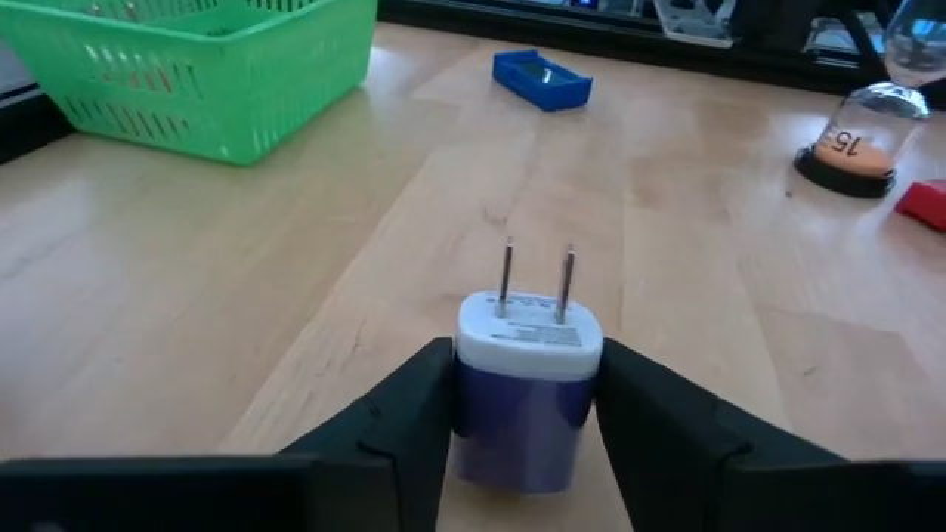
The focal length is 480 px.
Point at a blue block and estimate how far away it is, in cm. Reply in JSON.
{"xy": [550, 86], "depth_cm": 28.0}
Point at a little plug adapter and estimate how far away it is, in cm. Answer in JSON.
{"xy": [529, 337], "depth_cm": 9.3}
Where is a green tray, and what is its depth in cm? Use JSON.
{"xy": [188, 76], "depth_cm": 17.7}
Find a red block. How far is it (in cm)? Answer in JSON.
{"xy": [921, 204], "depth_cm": 21.9}
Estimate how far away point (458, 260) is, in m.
0.173
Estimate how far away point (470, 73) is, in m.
0.326
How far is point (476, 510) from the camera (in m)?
0.107
